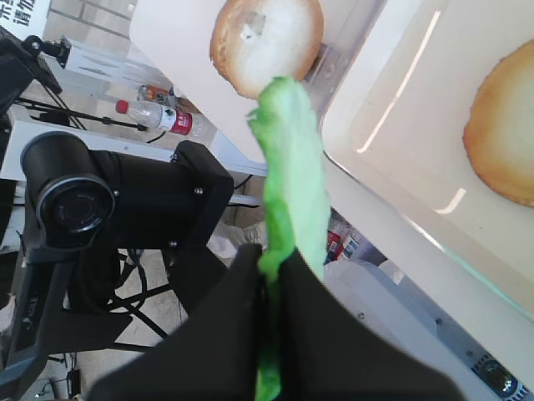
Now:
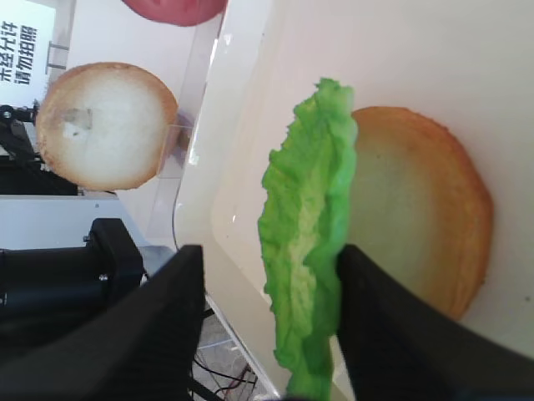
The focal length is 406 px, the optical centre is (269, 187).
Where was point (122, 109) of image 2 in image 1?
[285, 23]
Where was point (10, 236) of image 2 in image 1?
hidden
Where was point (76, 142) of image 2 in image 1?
[246, 45]
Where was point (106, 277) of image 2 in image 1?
[201, 191]
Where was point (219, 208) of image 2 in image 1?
[362, 123]
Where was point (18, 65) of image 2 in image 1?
[19, 4]
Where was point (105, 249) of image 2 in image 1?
[197, 167]
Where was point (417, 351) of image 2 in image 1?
on the gripper
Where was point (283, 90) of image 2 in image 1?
[462, 17]
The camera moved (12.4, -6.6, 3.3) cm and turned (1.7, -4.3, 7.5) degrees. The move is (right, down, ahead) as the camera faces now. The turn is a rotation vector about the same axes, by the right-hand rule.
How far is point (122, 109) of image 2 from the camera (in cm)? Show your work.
Same point in image 1: (285, 23)
Lens distortion: small
Without the rotation = (285, 23) rotated by (-1.7, 4.3, -7.5) degrees = (295, 34)
Parallax in x = 295 - 122 = 173 px
Pixels from centre = 295 - 269 = 26 px
Depth = (focal length × move right - pixels from centre × move ahead) / parallax = (406 × 12.4 - 26 × 3.3) / 173 = (5034.4 - 85.8) / 173 = 4948.6 / 173 = 28.6 cm
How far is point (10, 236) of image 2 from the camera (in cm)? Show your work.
Same point in image 1: hidden, so can't triangulate
Depth ≈ 83.4 cm
